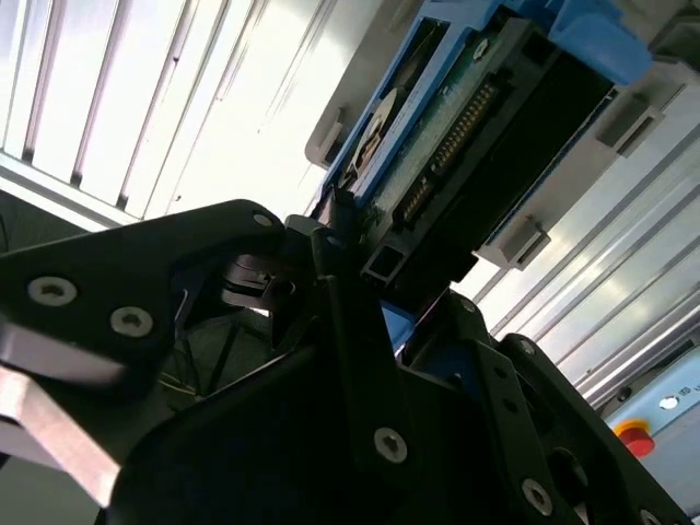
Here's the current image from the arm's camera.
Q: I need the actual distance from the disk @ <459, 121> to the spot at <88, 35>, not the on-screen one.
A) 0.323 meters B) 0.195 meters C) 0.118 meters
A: A
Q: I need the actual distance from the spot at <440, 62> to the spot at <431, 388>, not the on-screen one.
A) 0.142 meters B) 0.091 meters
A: B
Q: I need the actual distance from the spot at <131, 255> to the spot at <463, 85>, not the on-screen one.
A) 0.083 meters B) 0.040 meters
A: A
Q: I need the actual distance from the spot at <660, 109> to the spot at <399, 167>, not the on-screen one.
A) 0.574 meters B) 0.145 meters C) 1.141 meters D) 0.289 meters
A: D
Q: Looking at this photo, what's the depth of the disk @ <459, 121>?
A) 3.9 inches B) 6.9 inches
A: A
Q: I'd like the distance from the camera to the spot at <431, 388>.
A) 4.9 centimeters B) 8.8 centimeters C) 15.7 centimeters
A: B
